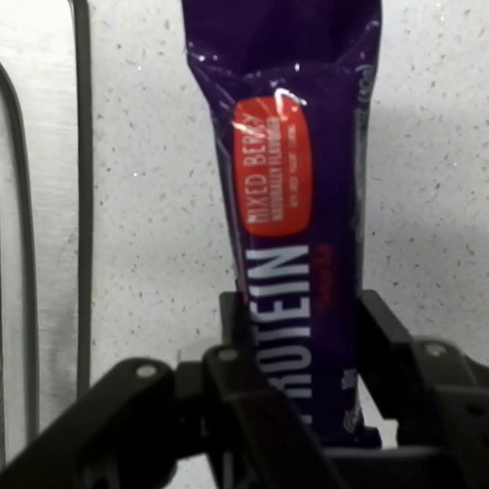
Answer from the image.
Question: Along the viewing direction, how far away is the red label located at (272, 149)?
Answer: Looks like 13.3cm.

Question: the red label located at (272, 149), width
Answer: About 1.8cm, judging by the image.

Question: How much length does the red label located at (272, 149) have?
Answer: That's around 3.4cm.

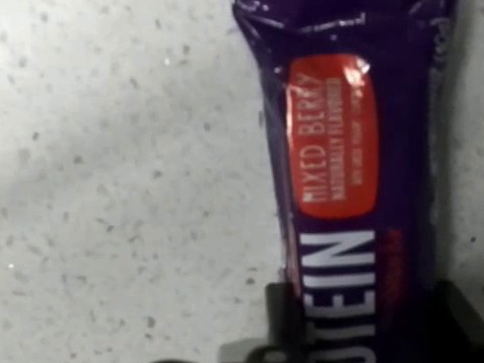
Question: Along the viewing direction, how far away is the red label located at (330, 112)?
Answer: Looks like 13.4cm.

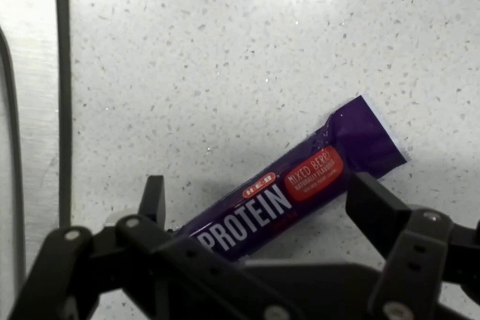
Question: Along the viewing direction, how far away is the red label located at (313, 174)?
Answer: Looks like 19.0cm.

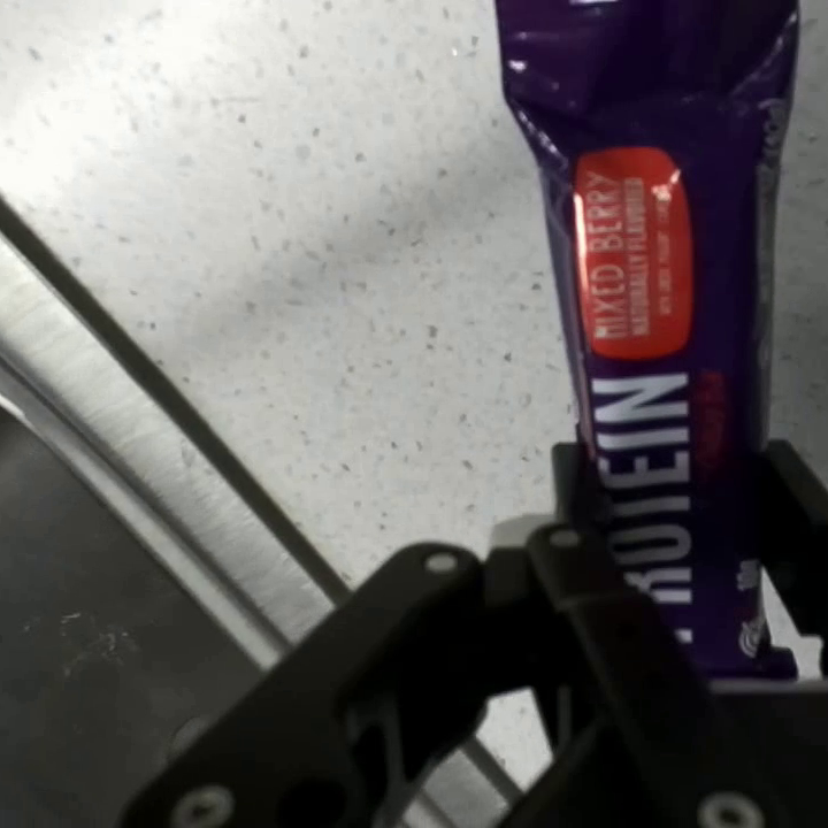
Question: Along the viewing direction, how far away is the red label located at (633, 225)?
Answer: Looks like 13.3cm.

